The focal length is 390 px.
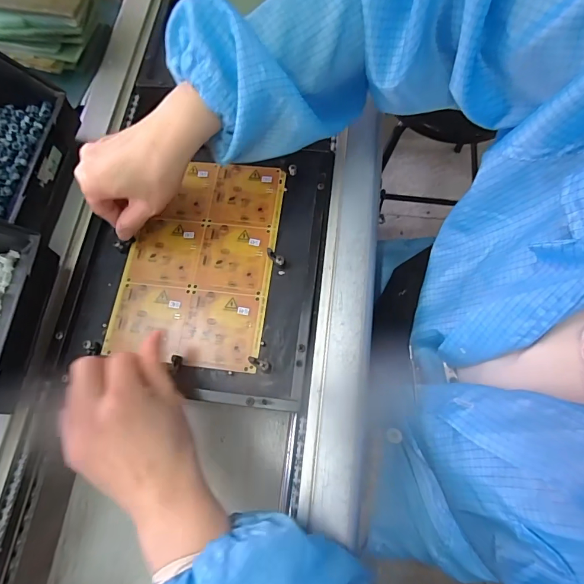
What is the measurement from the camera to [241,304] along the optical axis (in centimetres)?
36.1

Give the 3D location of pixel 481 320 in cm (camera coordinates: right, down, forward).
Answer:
(13.8, 2.1, 28.1)

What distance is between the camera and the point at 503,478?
234mm

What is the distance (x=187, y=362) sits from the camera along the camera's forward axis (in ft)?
1.135

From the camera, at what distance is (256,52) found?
0.263 m

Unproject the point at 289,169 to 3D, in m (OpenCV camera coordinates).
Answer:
(-0.002, -0.125, 0.395)

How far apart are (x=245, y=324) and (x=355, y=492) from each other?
165mm

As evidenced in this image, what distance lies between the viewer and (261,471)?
0.476 m

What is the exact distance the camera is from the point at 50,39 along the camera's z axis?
42.8 cm

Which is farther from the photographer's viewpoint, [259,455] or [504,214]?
[259,455]

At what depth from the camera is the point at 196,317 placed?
35.8 cm

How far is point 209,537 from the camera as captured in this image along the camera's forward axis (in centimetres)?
24.2

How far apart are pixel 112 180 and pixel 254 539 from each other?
0.892ft

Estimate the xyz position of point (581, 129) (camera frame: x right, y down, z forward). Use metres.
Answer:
(0.167, -0.094, 0.223)

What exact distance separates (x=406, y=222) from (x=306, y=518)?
1052mm

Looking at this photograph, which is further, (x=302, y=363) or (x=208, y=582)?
(x=302, y=363)

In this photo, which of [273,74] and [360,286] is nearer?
[273,74]

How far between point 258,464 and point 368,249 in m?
0.302

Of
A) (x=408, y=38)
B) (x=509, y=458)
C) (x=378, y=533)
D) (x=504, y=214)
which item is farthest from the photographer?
(x=378, y=533)

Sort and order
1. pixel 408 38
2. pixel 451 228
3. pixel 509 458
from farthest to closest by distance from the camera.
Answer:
pixel 451 228 → pixel 408 38 → pixel 509 458

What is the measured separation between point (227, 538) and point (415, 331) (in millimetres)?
230

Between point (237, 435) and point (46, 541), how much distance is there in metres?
0.236

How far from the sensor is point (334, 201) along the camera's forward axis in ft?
1.289
